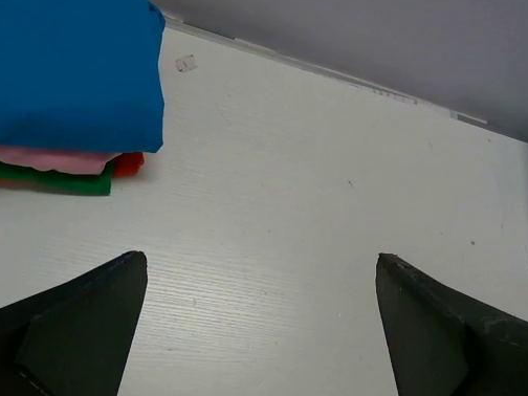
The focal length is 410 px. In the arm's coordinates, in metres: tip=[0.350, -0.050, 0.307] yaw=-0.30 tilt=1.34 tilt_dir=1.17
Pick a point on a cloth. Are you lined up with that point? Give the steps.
Cloth: at (52, 51)
Going straight down, the gripper lands at: (158, 351)
Error right in the picture: about -0.134 m
Error up in the picture: about 0.238 m
Picture right, in the arm's axes = (cos(yaw), sin(yaw)) = (cos(-0.30), sin(-0.30)) = (0.955, -0.296)
Picture up, in the arm's axes = (-sin(yaw), cos(yaw)) = (0.296, 0.955)
Move = error right * picture right + error up * picture up = -0.134 * (0.955, -0.296) + 0.238 * (0.296, 0.955) = (-0.058, 0.267) m
Target = tip + move = (0.350, -0.050) + (-0.058, 0.267) = (0.292, 0.217) m
Length of the move = sqrt((-0.058)^2 + 0.267^2) = 0.273 m
Lined up (within 0.02 m)? 0.273 >= 0.02, so no
